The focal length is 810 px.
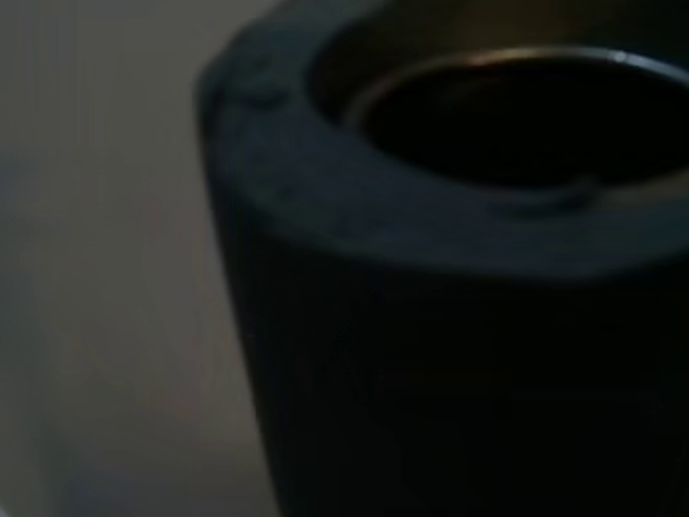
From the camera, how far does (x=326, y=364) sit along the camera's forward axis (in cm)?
7.9

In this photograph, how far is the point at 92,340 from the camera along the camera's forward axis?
52.2 centimetres

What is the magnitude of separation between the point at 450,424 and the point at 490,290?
0.013 m

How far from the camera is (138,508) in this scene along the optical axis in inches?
22.14

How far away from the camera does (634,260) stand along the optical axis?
0.076 m

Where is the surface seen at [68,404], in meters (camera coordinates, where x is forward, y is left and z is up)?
(0.569, 0.187, -0.100)

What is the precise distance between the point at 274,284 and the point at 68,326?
0.480 m

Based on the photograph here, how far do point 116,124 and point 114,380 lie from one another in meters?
0.174

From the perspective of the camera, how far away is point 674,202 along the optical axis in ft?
0.314

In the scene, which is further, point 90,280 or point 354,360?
point 90,280

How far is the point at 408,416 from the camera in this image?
0.240 feet

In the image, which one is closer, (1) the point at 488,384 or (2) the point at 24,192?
(1) the point at 488,384

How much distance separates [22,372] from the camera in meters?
0.592

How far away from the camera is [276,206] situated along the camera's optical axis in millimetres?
90

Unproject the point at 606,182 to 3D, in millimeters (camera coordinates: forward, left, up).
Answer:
(114, -37, 11)

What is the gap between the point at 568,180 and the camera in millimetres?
114

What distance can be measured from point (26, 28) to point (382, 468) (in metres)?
0.437

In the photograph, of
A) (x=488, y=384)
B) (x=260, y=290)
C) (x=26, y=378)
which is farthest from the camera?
(x=26, y=378)

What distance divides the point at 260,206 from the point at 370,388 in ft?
0.089

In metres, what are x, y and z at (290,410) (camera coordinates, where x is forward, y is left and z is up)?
(0.090, 0.006, -0.017)

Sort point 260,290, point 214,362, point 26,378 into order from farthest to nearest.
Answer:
point 26,378 → point 214,362 → point 260,290

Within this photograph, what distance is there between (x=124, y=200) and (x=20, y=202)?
10.1cm

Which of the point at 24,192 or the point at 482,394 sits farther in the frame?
the point at 24,192
